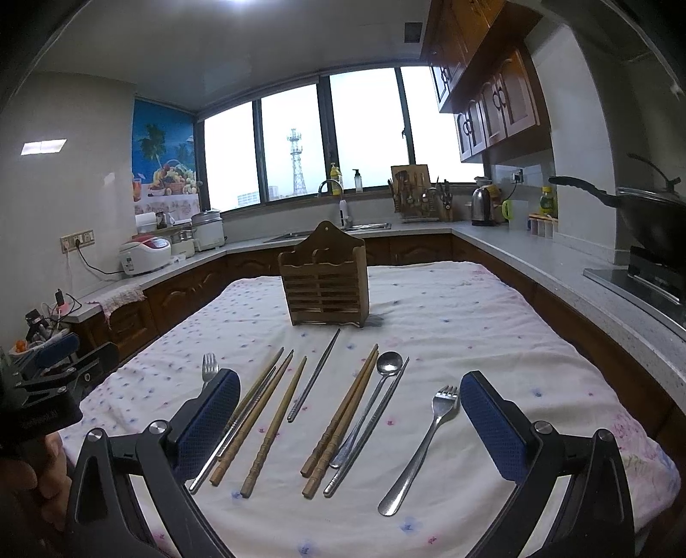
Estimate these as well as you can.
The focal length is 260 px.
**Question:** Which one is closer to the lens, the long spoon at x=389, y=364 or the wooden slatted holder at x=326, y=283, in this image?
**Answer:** the long spoon

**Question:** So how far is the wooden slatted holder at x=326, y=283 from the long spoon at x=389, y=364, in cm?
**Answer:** 19.6 centimeters

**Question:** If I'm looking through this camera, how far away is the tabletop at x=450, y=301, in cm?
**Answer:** 52.3 centimeters

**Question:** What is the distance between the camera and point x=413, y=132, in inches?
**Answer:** 74.0 inches

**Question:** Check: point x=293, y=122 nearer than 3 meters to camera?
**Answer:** yep

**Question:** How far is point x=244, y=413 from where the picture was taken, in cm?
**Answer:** 27.3 centimeters

